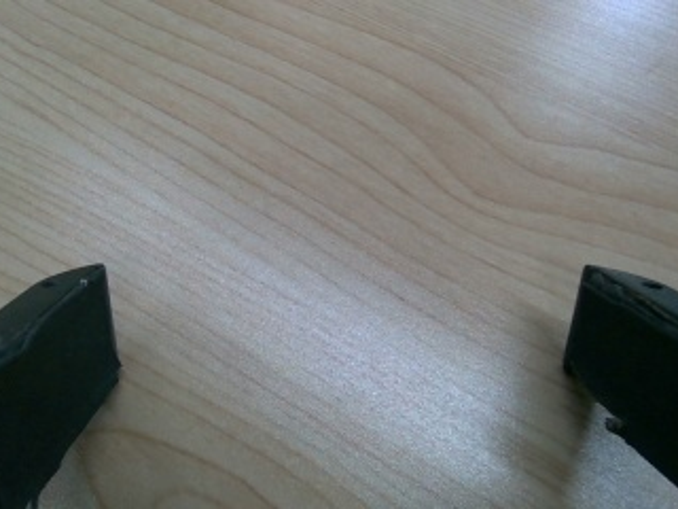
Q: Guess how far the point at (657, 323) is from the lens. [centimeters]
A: 6.9cm
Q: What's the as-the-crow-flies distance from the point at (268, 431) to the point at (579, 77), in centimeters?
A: 12.9cm
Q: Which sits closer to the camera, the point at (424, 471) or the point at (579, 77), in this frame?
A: the point at (424, 471)
